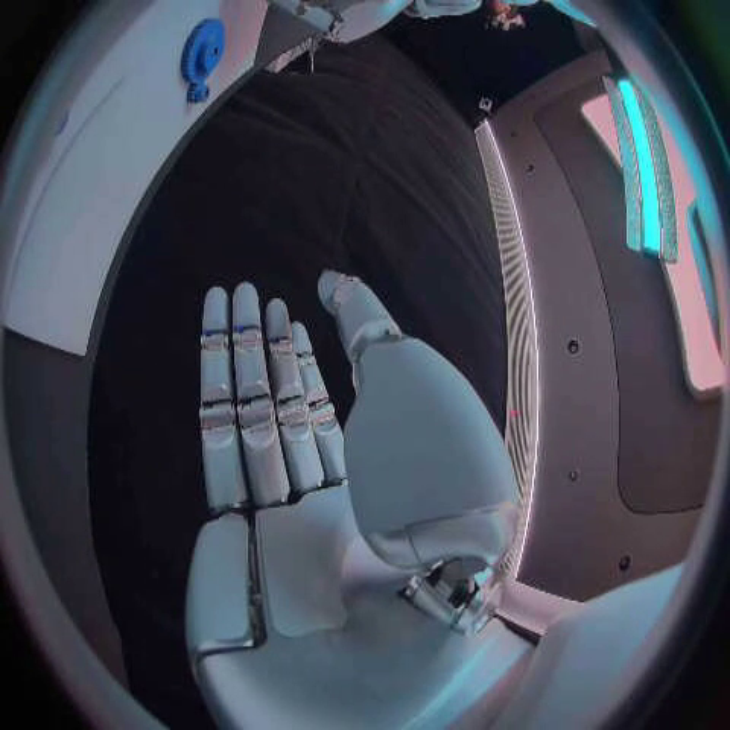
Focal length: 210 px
- Camera distance of pixel x=408, y=206?
- 85.4 cm
- Camera distance of pixel x=393, y=198?
- 81.0 cm
- Camera distance of pixel x=441, y=178?
- 105.3 cm
- Camera distance of pixel x=428, y=148?
- 102.7 cm
- Camera distance of pixel x=450, y=163?
- 116.1 cm
- For the log: distance between pixel x=450, y=163 and pixel x=428, y=148?
- 26.9 cm
